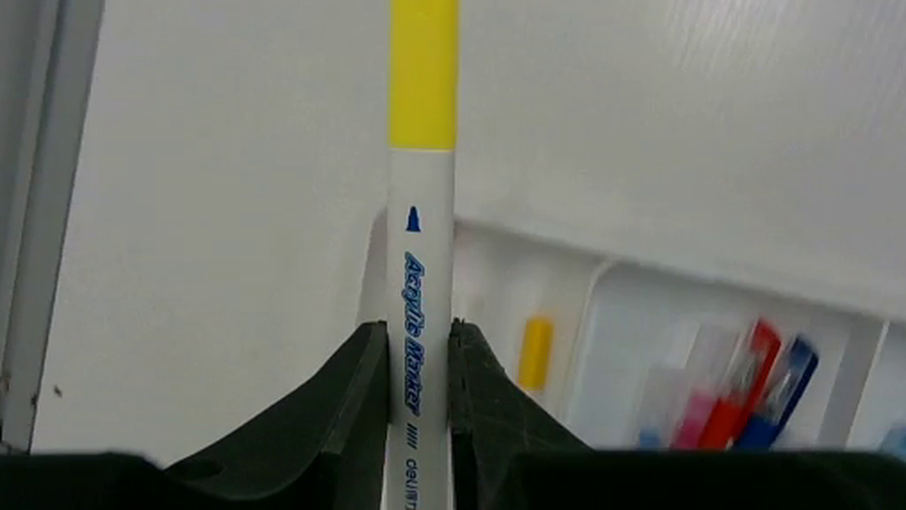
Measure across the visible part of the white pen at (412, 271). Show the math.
Actual size ≈ 1.2 cm
Endpoints: (387, 271), (451, 273)
Apparent size = √((451 - 387)² + (273 - 271)²) = 64 px
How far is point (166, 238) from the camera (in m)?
0.37
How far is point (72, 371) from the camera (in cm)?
39.5
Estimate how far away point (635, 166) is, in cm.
29.3
